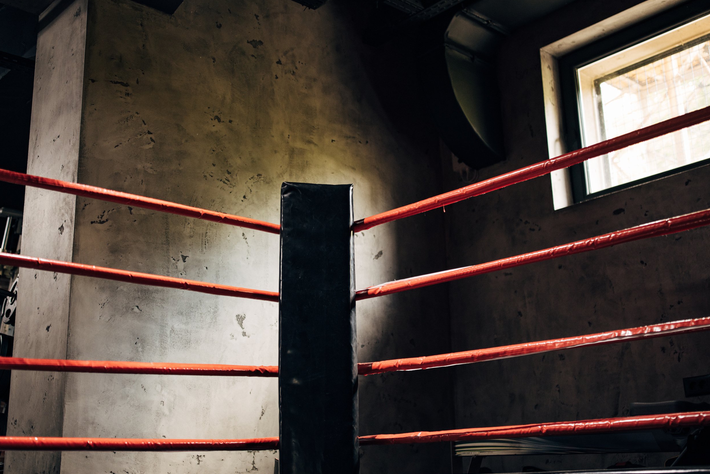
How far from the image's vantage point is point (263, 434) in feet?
10.3

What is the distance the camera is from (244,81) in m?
3.54

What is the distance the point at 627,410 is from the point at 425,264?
4.67ft

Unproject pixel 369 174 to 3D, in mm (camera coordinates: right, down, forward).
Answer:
(85, -363, 4035)

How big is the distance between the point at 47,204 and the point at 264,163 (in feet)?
3.48

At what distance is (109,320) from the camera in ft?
9.12

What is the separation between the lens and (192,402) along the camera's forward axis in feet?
9.65

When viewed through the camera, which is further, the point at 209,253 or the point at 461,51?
the point at 461,51

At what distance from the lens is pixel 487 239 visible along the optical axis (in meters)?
4.11

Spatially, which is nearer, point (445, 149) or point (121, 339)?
point (121, 339)

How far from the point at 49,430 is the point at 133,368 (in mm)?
1385

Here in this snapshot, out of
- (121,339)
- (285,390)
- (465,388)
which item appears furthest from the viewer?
(465,388)

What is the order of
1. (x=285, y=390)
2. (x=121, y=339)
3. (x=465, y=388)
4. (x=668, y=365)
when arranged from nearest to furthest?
1. (x=285, y=390)
2. (x=121, y=339)
3. (x=668, y=365)
4. (x=465, y=388)

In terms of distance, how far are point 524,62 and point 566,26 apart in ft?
1.03

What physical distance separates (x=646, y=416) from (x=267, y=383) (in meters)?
2.17

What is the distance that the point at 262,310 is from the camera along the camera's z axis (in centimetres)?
329

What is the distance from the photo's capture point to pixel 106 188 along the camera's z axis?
2.64 m

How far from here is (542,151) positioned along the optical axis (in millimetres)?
3991

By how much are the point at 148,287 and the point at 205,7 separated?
4.91 ft

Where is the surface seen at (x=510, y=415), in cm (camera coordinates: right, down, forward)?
(85, 98, 380)

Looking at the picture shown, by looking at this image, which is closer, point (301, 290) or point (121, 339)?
point (301, 290)

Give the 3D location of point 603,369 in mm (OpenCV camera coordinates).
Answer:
(1253, 668, 3496)

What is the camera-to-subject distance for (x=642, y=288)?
3.44 metres
